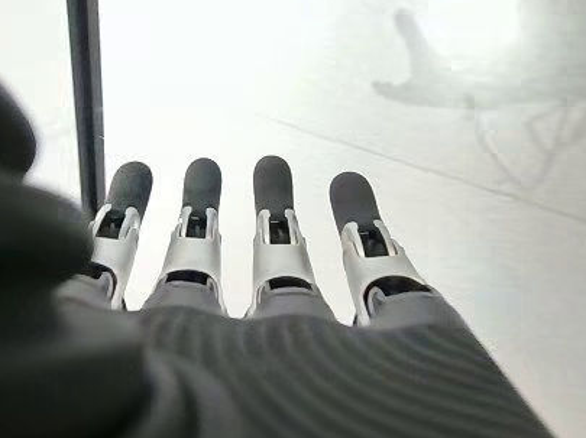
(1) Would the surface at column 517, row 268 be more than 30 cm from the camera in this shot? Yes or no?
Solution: yes
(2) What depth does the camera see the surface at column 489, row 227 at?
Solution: about 61.0 cm
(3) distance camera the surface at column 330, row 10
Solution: about 54.9 cm
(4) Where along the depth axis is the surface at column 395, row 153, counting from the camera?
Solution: about 60.8 cm
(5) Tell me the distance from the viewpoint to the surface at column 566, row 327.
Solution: about 63.7 cm
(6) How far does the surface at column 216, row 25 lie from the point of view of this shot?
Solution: about 60.9 cm
